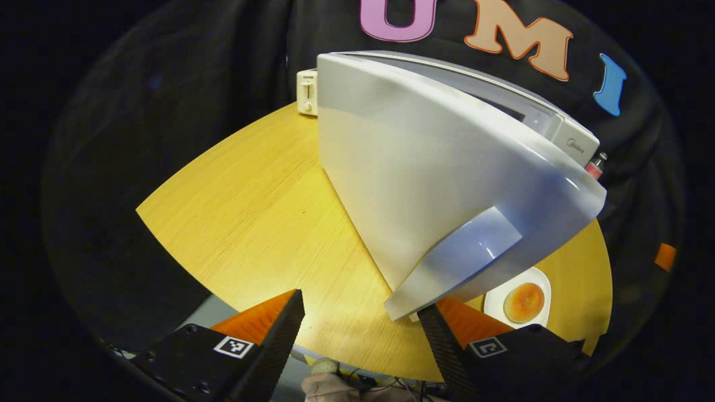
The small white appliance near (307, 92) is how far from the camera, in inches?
21.3in
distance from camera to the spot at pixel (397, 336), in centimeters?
20.9cm
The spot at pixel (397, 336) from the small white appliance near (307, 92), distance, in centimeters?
66.3cm
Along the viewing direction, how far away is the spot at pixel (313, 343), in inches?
7.7in
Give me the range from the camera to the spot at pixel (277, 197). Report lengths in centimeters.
36.0cm
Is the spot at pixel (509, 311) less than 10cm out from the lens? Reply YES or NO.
NO
